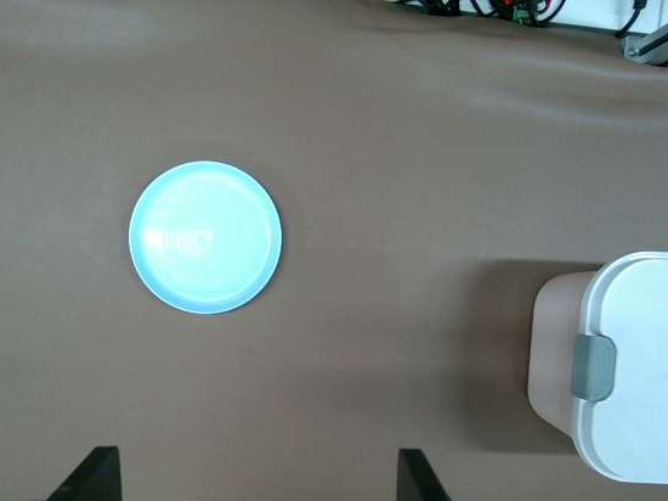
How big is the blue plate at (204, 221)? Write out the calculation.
Physical span: about 18.5 cm
Opposite edges: (129, 237), (281, 237)
Span in pixels = 281 - 129 = 152 px
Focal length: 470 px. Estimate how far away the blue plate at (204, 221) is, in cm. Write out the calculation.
Depth = focal length * physical span / span in pixels = 470 * 18.5 / 152 = 57.2 cm
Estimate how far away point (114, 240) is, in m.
0.584
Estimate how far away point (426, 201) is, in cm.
60.4
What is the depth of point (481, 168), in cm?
60.6
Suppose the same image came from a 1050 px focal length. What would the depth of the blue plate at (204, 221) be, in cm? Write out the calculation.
Depth = focal length * physical span / span in pixels = 1050 * 18.5 / 152 = 127.8 cm
